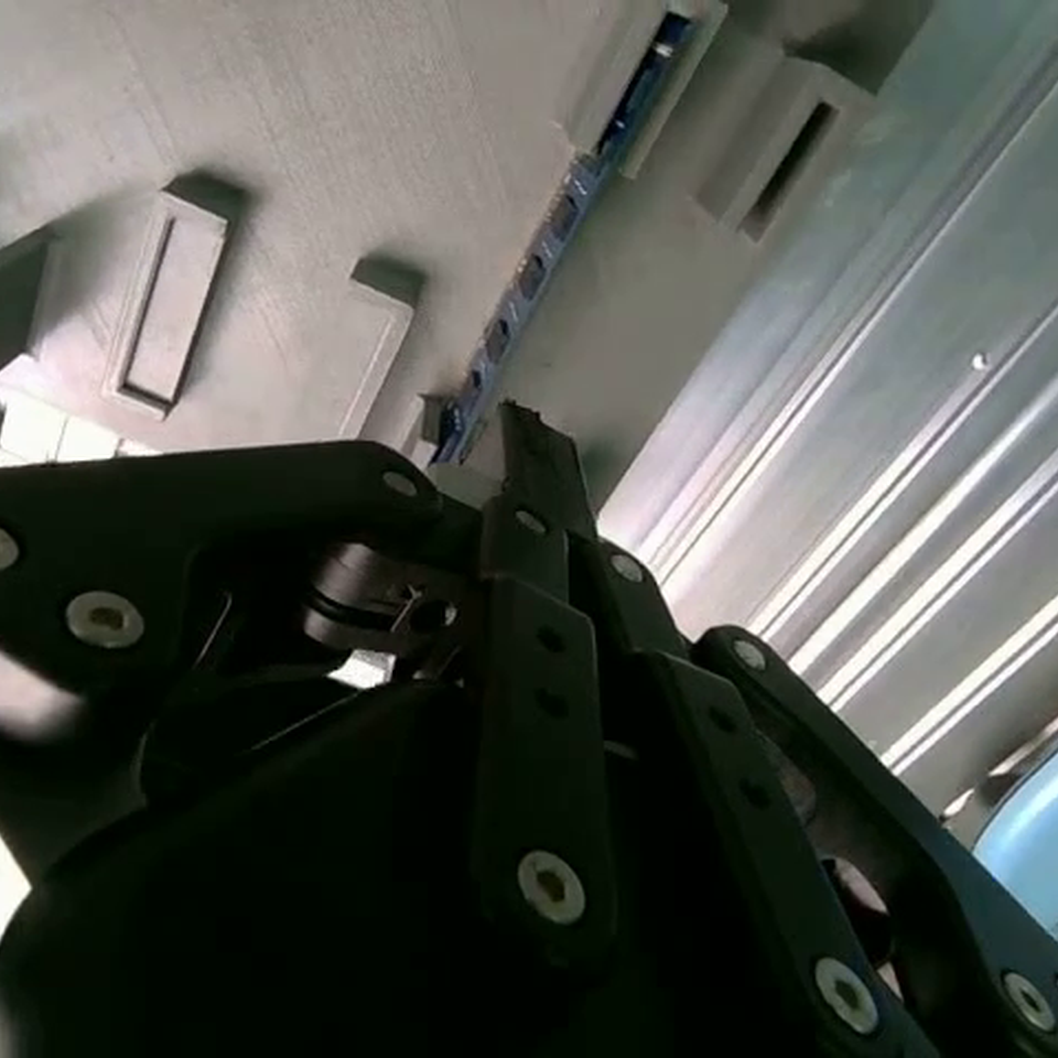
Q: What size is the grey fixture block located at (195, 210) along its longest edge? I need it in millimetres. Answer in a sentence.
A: At its longest, the grey fixture block located at (195, 210) measures roughly 60 mm.
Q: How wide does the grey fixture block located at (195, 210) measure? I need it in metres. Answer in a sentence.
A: In reality, the grey fixture block located at (195, 210) is 0.018 m wide.
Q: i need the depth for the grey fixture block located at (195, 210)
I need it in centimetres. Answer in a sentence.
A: The estimated depth of the grey fixture block located at (195, 210) from the camera is 19.9 cm.
